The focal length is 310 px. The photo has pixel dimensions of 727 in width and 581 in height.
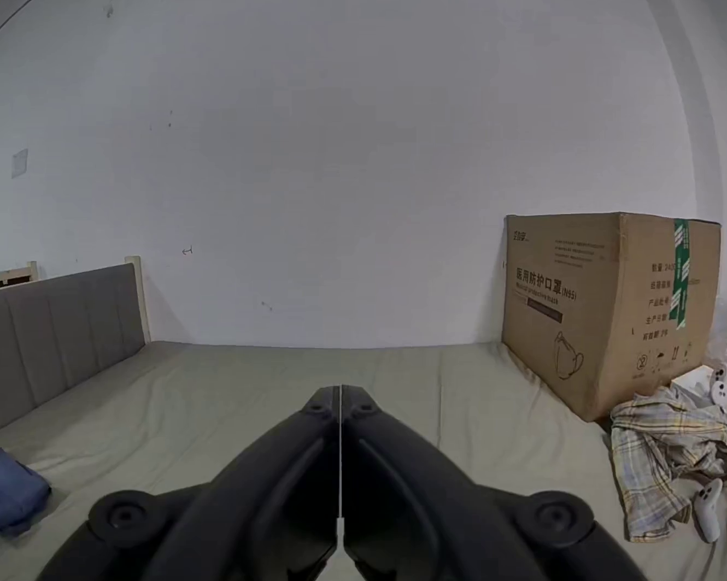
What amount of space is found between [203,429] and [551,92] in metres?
1.665

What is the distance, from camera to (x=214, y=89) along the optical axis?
97.6 centimetres

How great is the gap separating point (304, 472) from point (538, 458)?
0.662 meters

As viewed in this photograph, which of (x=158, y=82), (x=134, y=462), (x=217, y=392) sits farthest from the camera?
(x=158, y=82)

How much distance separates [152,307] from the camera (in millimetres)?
1159

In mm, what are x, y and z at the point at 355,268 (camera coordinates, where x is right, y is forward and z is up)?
(-30, 1127, 80)

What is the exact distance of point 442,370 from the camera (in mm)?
971

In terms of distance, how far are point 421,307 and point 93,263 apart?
5.006ft

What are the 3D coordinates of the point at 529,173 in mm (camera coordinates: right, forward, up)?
(657, 1047, 437)

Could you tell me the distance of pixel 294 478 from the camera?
0.214 ft

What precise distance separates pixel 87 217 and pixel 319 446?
1.692m

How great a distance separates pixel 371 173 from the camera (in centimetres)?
105.6

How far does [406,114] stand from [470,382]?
935mm

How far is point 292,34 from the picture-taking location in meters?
0.931

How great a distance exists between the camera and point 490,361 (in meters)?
1.008

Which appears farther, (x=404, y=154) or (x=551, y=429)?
(x=404, y=154)

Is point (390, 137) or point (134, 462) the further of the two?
point (390, 137)

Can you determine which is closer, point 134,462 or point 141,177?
point 134,462

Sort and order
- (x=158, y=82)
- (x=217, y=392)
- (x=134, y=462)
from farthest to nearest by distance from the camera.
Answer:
(x=158, y=82), (x=217, y=392), (x=134, y=462)

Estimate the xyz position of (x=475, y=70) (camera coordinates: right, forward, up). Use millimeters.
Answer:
(456, 958, 842)

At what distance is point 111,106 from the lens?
0.962 meters

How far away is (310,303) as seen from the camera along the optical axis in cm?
115.4

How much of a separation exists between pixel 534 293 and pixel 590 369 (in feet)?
1.159
